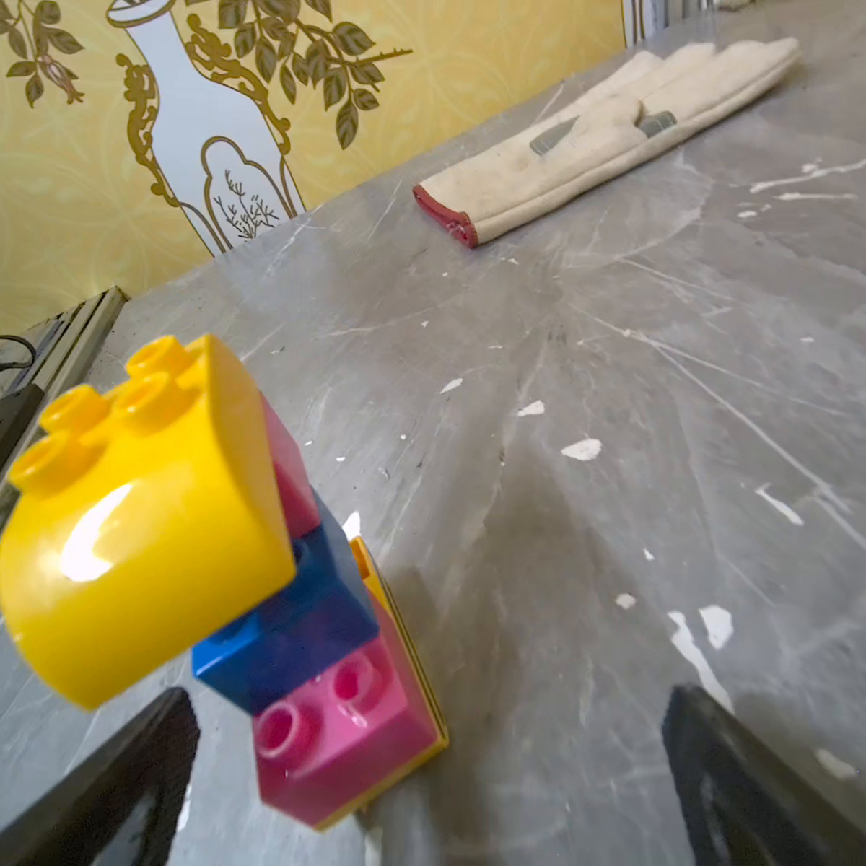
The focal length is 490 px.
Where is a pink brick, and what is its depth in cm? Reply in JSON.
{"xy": [350, 726], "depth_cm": 9.1}
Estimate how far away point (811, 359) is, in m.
0.151
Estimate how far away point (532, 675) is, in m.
0.116
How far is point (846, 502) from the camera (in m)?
0.119
